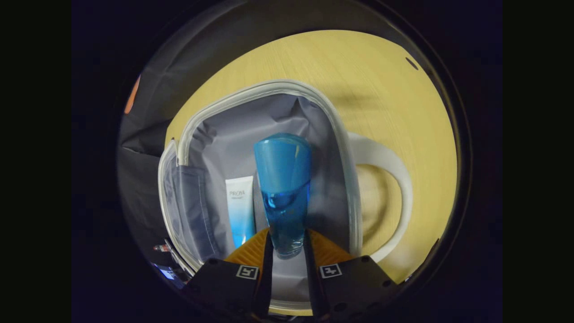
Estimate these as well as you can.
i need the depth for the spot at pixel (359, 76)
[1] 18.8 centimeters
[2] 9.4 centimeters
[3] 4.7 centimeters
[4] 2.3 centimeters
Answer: [1]
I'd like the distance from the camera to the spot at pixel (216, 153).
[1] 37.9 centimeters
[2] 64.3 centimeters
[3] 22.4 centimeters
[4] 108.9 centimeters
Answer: [3]
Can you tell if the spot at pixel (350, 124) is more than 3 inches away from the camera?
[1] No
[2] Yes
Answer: [2]
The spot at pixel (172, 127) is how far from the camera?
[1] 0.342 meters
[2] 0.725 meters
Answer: [1]
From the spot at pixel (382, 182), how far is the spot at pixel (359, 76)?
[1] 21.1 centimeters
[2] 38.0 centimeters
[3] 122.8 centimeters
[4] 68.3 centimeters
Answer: [1]
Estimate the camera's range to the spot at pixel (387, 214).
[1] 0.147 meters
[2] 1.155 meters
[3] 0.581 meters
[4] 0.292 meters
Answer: [1]
